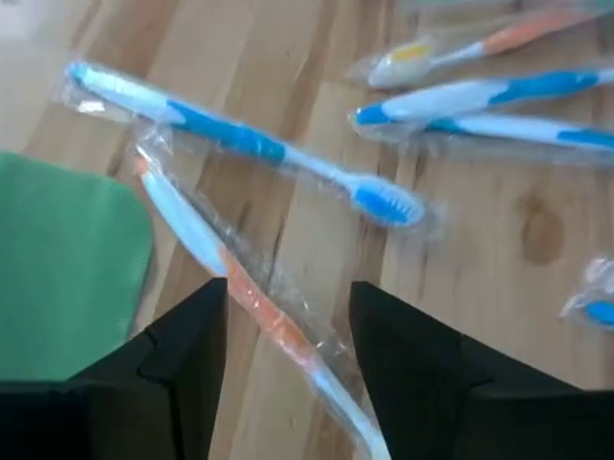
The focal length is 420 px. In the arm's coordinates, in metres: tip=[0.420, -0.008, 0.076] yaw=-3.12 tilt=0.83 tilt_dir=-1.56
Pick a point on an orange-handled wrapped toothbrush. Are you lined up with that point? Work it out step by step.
Orange-handled wrapped toothbrush: at (261, 300)
Where the gripper would land if lowered vertically: (273, 363)
Error right in the image ≈ -0.004 m
Error up in the image ≈ 0.027 m
Image right, in the arm's axes = (cos(yaw), sin(yaw)) = (cos(-3.12), sin(-3.12)) = (-1.000, -0.022)
Image up, in the arm's axes = (-sin(yaw), cos(yaw)) = (0.022, -1.000)
Move = error right × image right + error up × image up = -0.004 × (-1.000, -0.022) + 0.027 × (0.022, -1.000) = (0.005, -0.027) m
New position = tip + move = (0.420, -0.008) + (0.005, -0.027) = (0.425, -0.035) m
Length of the move = √(0.005² + (-0.027)²) = 0.027 m
Lined up (within 0.02 m)? 0.027 ≥ 0.02, so no
